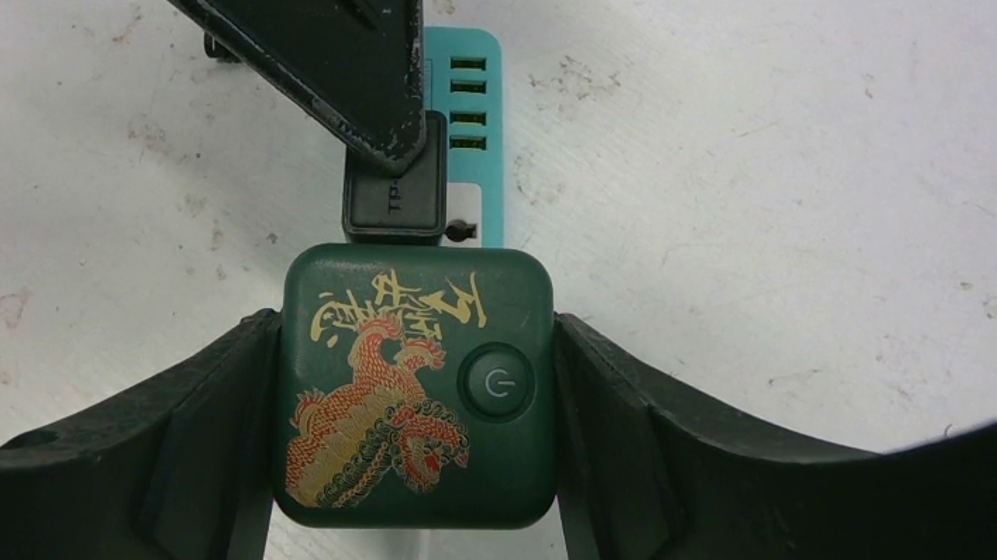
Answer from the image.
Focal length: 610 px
(1) Suppose the image is rotated 180 degrees. Which of the teal power strip or the black adapter would end up nearer the top edge?
Solution: the black adapter
(2) If a cord tied at the lens exactly reached the teal power strip, would it be too short for the dark green cube at (416,376)?
Solution: no
(3) Would a stick that only spans the distance from the camera to the teal power strip be long enough to touch the dark green cube at (416,376) from the camera?
Solution: yes
(4) Cropping slivers off the image's upper edge, which object is lost sooner, the dark green cube at (416,376) or the teal power strip?
Solution: the teal power strip
